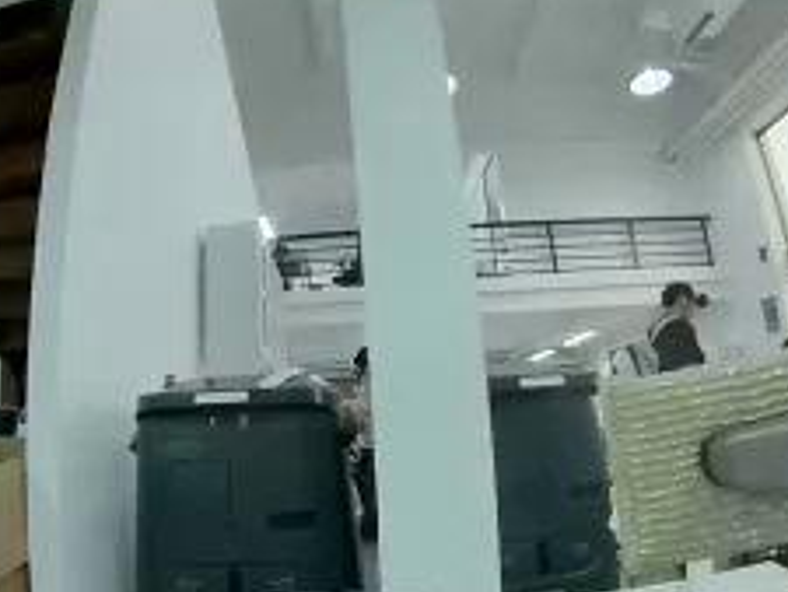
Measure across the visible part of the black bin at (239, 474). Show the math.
Actual span ≈ 54.8 cm
Opposite edges: (139, 508), (349, 497)
Apparent span = √((349 − 139)² + (508 − 497)²) = 210 px
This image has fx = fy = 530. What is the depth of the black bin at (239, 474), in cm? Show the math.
Distance from the camera = focal length × actual span ÷ apparent span = 530 × 54.8 ÷ 210 = 138.3 cm
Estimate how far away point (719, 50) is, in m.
5.008
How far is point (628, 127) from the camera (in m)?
6.015
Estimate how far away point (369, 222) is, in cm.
104.9
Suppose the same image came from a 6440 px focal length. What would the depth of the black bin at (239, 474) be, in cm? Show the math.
Distance from the camera = focal length × actual span ÷ apparent span = 6440 × 54.8 ÷ 210 = 1680.5 cm
